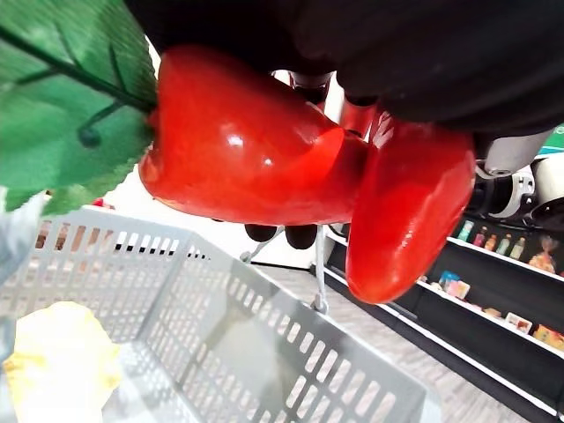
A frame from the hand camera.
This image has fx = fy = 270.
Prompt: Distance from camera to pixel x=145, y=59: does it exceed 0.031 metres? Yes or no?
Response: yes

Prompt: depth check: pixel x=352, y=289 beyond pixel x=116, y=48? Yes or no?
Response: yes

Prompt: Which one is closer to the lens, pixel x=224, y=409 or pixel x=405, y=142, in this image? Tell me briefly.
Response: Measured from the camera, the closer of pixel x=224, y=409 and pixel x=405, y=142 is pixel x=405, y=142.

